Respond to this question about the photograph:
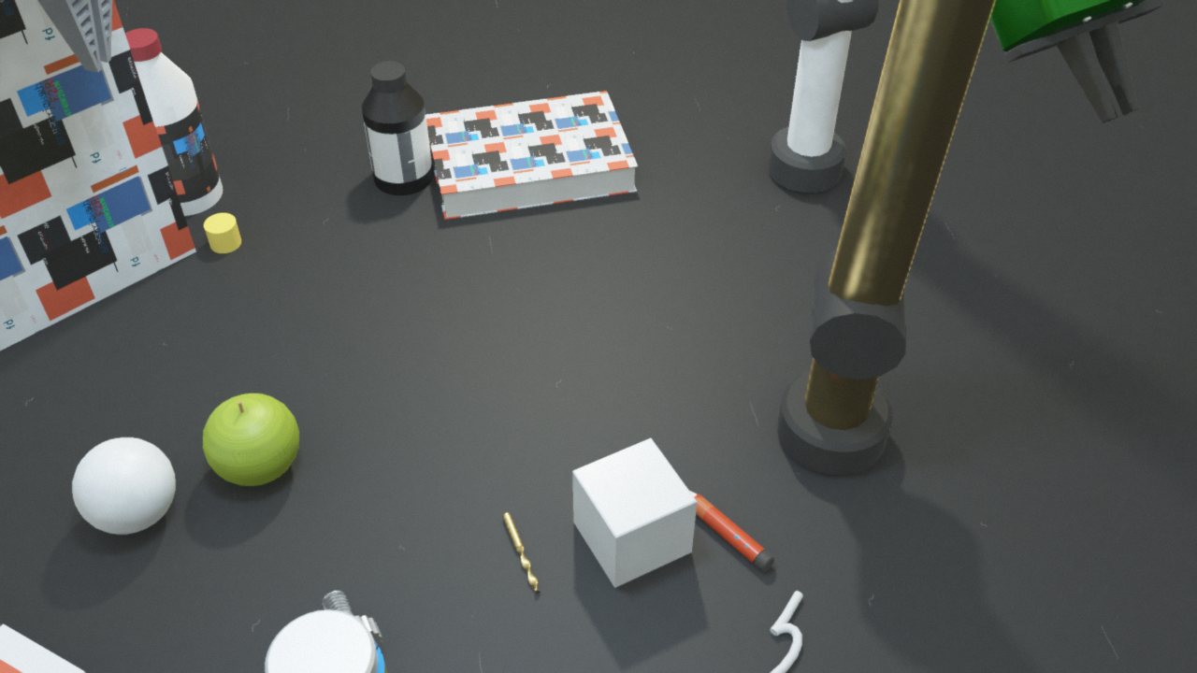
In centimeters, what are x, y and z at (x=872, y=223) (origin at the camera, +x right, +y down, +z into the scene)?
(16.7, -6.9, 71.9)

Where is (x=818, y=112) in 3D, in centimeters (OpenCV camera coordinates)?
(19.5, -19.9, 104.5)

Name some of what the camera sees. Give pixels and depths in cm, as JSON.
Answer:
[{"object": "block", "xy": [633, 511], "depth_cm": 77.3}]

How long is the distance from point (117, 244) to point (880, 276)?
0.624 metres

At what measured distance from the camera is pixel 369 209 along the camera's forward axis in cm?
108.0

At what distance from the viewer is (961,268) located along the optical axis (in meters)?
1.026

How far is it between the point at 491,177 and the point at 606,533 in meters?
0.412

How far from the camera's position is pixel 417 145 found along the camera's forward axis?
1.064 metres

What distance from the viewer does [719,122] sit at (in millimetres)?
1175

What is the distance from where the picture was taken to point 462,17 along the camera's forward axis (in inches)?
51.63

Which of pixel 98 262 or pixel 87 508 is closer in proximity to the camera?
pixel 87 508

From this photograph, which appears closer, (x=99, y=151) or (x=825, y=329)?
(x=825, y=329)

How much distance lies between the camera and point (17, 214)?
900 mm

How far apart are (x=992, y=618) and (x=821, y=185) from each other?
44.9 cm

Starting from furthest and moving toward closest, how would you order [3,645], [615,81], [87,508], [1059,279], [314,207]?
[615,81]
[314,207]
[1059,279]
[87,508]
[3,645]

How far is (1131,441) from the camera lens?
2.929ft

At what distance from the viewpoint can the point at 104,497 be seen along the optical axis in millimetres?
788

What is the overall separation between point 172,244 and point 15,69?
0.705 feet
